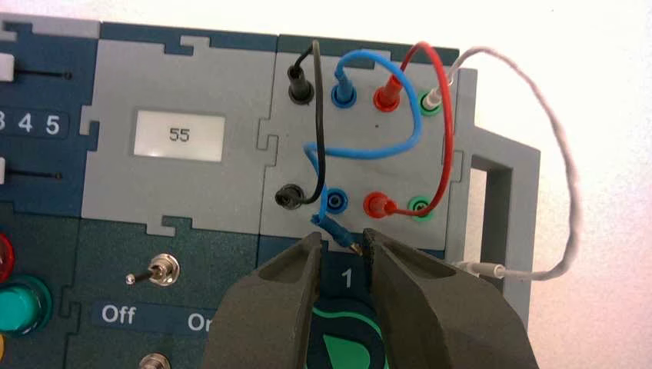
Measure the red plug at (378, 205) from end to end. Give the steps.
Actual span ≈ 1.3 cm
Opposite edges: (370, 216), (386, 196)
Span in the image = √((386 - 370)² + (216 - 196)²) = 26 px
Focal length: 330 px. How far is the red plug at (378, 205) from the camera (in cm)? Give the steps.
Distance = focal length · actual span / span in the image = 330 · 1.3 / 26 = 16.5 cm
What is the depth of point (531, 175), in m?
0.174
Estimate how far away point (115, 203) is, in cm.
17.8
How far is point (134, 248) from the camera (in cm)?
17.8
